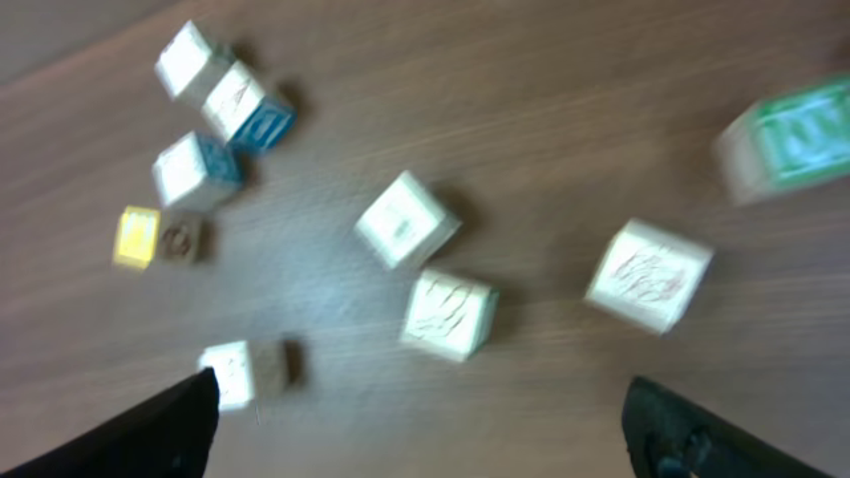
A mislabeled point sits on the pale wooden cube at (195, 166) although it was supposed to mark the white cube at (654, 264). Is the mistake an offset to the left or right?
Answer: Left.
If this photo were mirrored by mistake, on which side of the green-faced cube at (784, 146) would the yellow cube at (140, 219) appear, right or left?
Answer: Right.
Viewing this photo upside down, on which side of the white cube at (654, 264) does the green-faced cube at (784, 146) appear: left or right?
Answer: Left.
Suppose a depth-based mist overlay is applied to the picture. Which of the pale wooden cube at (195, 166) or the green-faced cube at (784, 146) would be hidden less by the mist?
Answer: The green-faced cube.
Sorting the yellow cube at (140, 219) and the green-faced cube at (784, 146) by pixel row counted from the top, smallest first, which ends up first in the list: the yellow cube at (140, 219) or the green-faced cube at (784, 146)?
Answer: The green-faced cube.
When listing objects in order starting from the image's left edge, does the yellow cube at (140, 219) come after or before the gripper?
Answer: Before.
